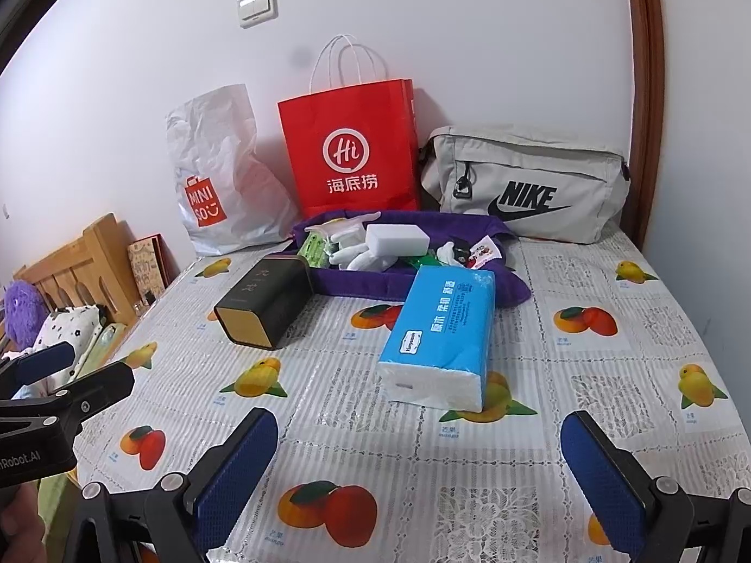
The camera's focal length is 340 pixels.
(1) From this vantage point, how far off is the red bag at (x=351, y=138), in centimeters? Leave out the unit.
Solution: 51.9
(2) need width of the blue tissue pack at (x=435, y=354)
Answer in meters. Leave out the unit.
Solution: 0.087
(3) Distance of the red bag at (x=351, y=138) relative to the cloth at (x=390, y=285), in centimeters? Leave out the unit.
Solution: 29.9
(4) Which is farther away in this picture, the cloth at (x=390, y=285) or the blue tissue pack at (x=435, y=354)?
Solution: cloth
